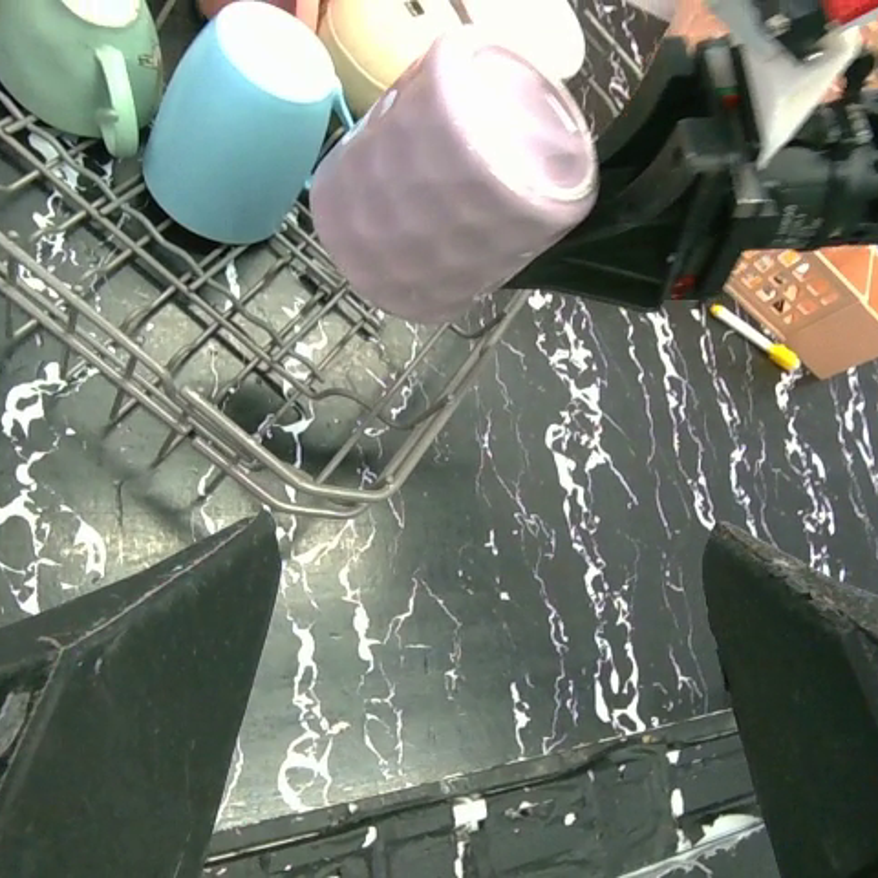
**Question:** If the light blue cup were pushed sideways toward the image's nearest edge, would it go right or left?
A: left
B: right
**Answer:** A

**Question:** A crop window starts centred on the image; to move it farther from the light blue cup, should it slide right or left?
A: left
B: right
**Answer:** B

